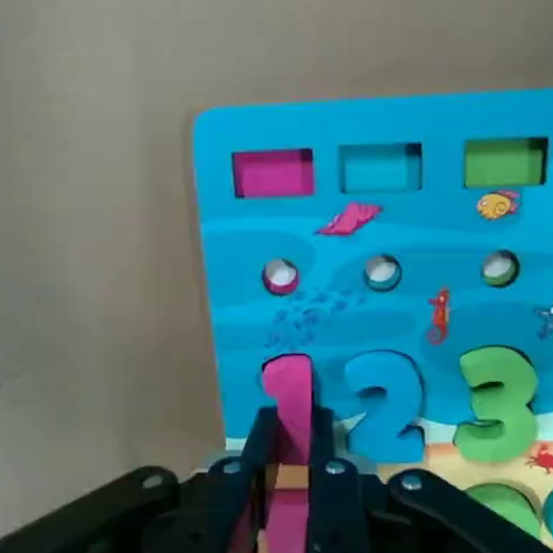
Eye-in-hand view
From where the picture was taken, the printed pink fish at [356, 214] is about 14.4 cm away.
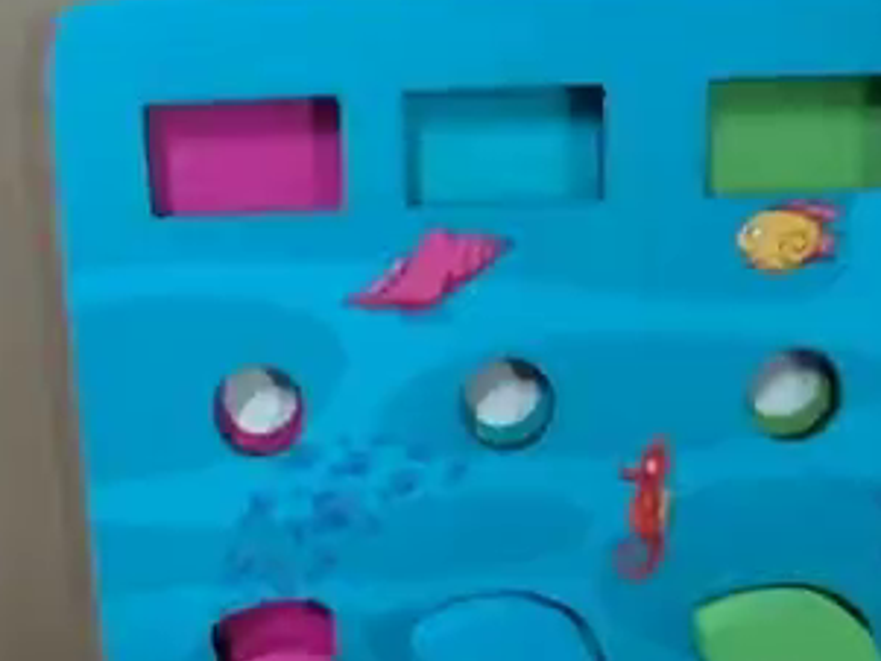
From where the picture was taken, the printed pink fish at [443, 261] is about 14.9 cm away.
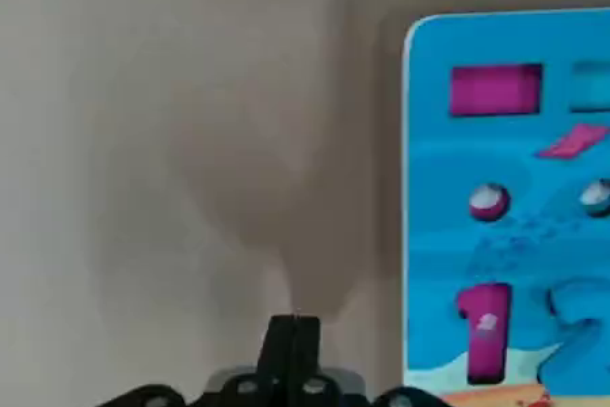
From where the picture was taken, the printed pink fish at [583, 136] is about 14.9 cm away.
